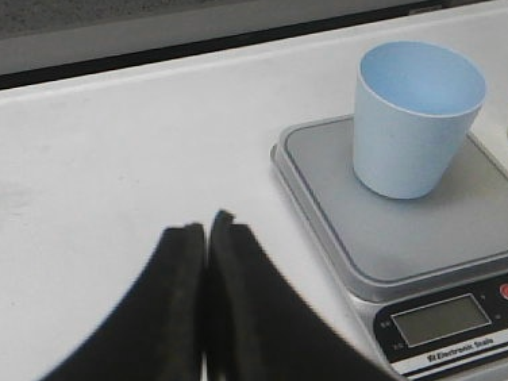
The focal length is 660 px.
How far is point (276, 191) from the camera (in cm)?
48.9
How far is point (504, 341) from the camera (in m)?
0.38
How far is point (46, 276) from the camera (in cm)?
42.8
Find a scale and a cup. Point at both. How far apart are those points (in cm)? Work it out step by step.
Scale: pixel (466, 297), depth ~ 39.8 cm
Cup: pixel (422, 92), depth ~ 43.2 cm
Gap across the image ~ 12.5 cm
Depth gap = 43.2 - 39.8 = 3.4 cm
Total distance = sqrt(gap across the image**2 + depth gap**2) = sqrt(12.5**2 + 3.4**2) = 13.0 cm
